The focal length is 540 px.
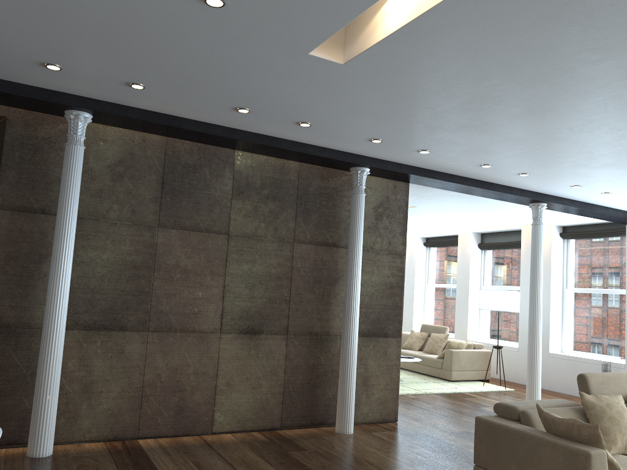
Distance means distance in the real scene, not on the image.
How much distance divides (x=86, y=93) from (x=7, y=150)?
35.0 inches

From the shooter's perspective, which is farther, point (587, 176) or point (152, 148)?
point (587, 176)

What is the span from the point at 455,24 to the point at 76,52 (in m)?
2.52

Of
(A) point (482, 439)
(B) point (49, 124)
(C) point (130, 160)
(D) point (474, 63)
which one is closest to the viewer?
(D) point (474, 63)

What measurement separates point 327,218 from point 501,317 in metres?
6.59

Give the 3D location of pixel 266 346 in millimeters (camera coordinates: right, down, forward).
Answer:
(-500, 1172, 5727)

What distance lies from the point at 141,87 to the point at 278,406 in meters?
3.47

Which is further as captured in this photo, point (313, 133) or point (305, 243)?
point (305, 243)

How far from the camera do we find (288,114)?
471 cm

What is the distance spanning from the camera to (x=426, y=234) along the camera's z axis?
1274cm

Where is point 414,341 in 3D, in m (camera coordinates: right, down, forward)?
(2.12, 2.24, 11.44)

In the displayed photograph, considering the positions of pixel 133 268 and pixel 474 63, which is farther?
pixel 133 268

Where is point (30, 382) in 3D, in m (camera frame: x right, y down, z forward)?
(-2.43, 1.27, 4.68)

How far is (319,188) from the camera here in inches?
242

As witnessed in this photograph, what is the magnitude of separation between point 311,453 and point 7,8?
13.8ft

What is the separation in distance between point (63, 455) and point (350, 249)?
3.34 metres

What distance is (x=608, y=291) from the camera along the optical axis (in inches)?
365

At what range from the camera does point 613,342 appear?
29.8ft

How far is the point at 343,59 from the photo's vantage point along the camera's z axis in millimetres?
3614

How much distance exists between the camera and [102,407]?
494 cm

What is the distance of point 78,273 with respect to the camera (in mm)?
4903

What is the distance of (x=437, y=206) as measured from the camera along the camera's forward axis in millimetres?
8877

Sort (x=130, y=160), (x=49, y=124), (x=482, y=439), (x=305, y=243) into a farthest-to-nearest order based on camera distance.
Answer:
(x=305, y=243), (x=130, y=160), (x=49, y=124), (x=482, y=439)
